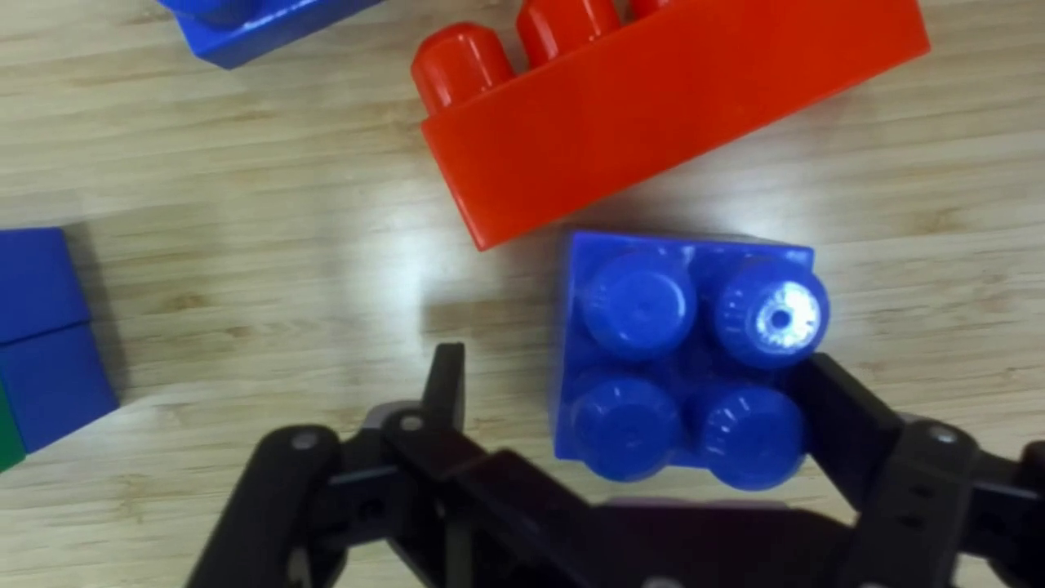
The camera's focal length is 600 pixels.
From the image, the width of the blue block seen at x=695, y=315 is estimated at 5.5 cm.
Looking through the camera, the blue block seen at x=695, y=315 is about 14.2 cm away.
